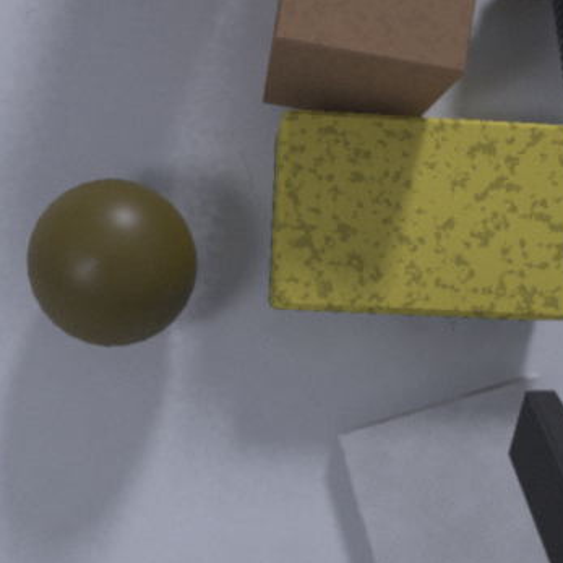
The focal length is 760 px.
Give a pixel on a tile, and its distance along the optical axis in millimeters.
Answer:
(448, 508), 281 millimeters

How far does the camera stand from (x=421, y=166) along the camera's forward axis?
0.264m

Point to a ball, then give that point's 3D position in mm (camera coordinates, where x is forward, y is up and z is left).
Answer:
(112, 262), at (229, 6, 51)

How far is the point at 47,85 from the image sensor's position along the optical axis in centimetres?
28.6

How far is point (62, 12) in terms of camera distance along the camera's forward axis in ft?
0.944

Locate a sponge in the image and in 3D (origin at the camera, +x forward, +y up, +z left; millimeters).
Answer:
(424,216), at (263, 22, -49)

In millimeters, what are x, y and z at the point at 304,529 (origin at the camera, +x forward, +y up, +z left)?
(285, -95, -9)

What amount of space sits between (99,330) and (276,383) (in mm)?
78

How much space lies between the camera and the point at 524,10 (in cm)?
30.2

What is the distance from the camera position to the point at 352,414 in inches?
11.39

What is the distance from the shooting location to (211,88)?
0.954ft

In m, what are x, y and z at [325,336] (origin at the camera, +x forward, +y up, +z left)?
(0.290, -0.021, -0.017)

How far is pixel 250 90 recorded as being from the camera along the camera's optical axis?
0.958 ft

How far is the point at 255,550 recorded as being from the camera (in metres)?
0.284
